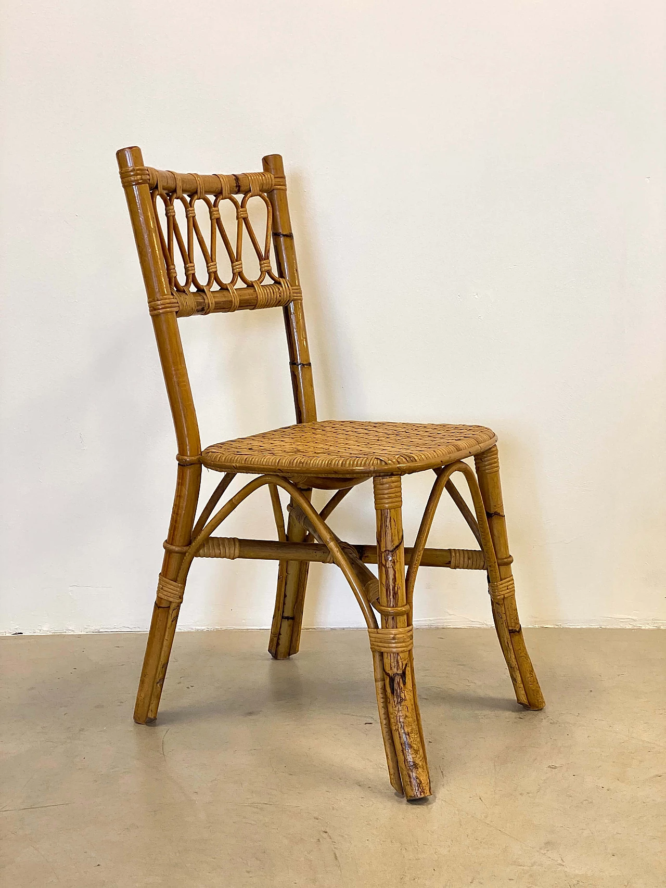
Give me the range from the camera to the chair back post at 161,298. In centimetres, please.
200.0cm.
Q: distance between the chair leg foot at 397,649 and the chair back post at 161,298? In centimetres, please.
61.6cm.
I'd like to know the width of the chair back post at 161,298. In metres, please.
0.031m.
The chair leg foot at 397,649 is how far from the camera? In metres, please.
1.837m.
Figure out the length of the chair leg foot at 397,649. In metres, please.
0.432m.
